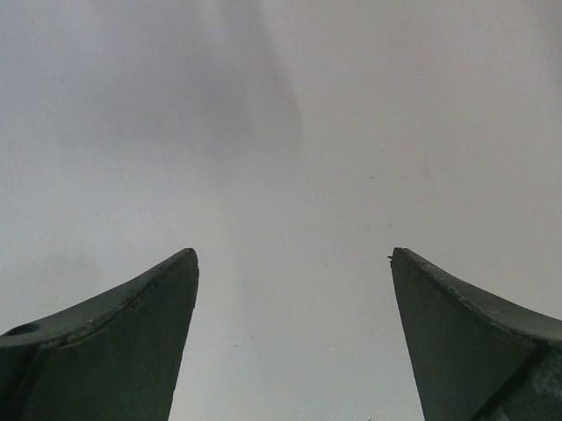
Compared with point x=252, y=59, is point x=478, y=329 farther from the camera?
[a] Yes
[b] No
[b]
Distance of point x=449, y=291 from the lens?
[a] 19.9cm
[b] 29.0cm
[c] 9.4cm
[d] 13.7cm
[c]
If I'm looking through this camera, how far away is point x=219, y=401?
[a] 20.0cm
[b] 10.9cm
[a]
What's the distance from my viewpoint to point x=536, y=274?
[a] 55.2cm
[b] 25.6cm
[b]
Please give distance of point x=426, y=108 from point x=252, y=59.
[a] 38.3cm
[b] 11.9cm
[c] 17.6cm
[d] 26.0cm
[b]
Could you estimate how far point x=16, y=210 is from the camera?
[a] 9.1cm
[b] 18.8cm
[b]
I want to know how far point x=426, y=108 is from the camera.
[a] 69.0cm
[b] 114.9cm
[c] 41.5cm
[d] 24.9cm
[d]
